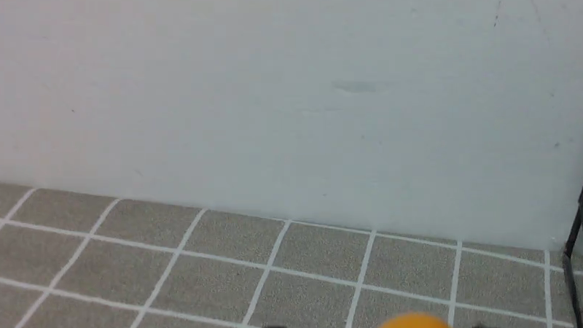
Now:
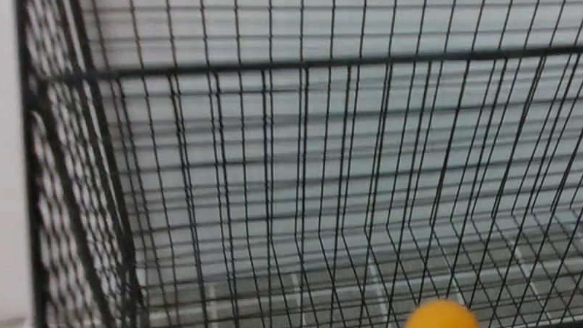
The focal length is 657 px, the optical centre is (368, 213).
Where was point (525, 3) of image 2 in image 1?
out of view
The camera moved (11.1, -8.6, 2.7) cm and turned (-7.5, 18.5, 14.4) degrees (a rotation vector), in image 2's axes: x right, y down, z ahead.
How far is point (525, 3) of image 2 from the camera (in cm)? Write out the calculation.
Match in image 1: out of view, so can't triangulate
Depth by eye ~ 30.0 cm
